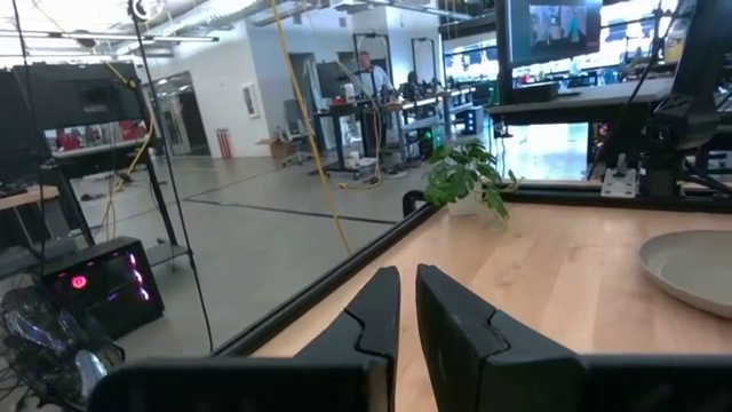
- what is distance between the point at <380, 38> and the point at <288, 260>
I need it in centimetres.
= 343.3
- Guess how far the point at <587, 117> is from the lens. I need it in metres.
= 1.058
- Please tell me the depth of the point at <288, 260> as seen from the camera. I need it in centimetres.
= 226.9
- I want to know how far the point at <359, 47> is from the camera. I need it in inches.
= 180.6
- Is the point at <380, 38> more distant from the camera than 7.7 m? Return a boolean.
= false
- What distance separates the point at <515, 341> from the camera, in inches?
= 2.4
